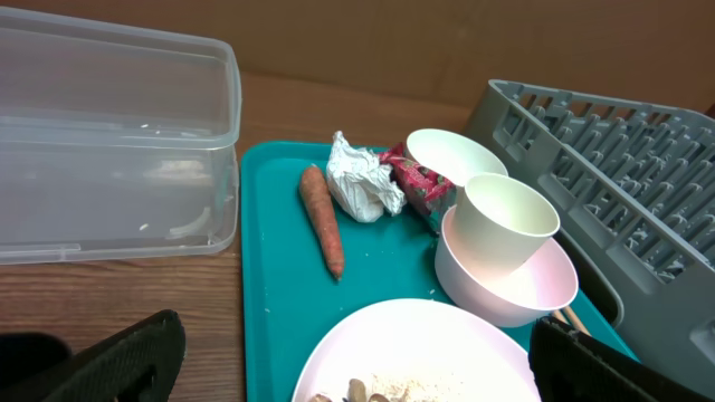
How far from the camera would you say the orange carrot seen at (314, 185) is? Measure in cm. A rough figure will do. It's roughly 34 centimeters from the lens.
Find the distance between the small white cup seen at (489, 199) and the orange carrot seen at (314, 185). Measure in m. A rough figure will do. Roughly 0.16 meters in a straight line.
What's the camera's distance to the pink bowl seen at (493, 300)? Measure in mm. Roughly 268 millimeters.
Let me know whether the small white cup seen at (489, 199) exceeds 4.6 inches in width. no
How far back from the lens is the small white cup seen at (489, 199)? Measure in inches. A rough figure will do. Looks like 12 inches.
